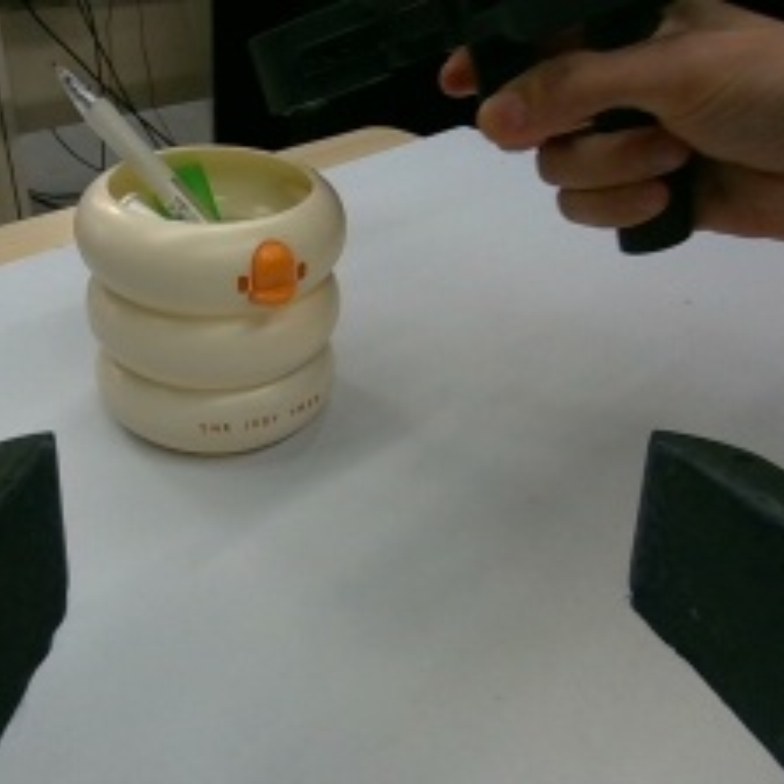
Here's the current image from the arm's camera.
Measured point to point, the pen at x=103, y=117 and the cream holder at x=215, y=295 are 8.3 centimeters apart.
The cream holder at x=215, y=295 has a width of 9.4 centimeters.
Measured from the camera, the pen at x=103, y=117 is 27.6 centimeters away.
